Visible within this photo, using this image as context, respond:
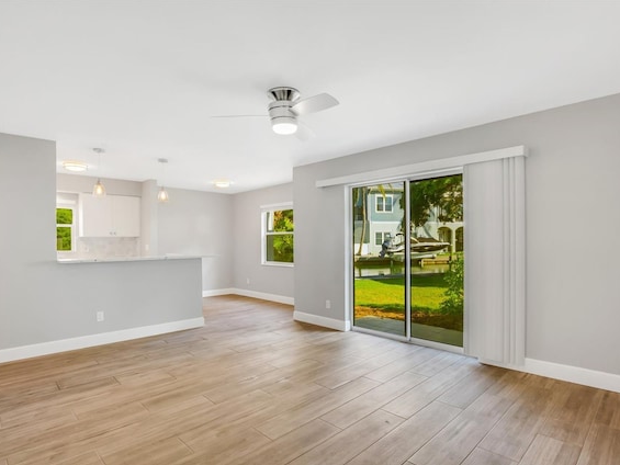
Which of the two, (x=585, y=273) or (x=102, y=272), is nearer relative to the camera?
(x=585, y=273)

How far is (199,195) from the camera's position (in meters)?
8.33

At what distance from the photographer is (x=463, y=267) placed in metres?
3.82

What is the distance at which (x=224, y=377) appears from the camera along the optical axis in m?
3.33

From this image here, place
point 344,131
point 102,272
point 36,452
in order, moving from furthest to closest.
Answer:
point 102,272, point 344,131, point 36,452

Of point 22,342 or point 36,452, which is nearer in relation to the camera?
point 36,452

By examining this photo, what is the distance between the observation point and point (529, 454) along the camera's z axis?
6.67ft

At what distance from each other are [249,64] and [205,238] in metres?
6.50

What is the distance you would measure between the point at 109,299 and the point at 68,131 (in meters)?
2.14

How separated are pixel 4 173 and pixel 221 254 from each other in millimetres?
4940

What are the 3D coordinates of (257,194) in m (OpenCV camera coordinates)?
(-1.25, -0.91, 8.16)

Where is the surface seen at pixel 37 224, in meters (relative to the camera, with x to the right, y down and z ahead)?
(-3.24, -0.10, 4.19)

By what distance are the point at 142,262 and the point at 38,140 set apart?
6.21ft

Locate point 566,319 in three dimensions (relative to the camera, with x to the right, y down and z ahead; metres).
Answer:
(2.39, 0.81, 3.03)

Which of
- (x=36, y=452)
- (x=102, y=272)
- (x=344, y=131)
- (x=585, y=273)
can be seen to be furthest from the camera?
(x=102, y=272)

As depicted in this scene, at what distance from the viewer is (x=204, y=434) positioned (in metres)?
2.36

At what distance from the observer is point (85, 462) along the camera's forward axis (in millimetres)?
2101

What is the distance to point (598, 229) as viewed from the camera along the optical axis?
9.43ft

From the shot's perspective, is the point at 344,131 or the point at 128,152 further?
the point at 128,152

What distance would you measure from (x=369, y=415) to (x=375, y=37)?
104 inches

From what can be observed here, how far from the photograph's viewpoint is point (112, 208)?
698 cm

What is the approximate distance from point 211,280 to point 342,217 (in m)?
4.64

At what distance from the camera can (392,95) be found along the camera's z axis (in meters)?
2.92
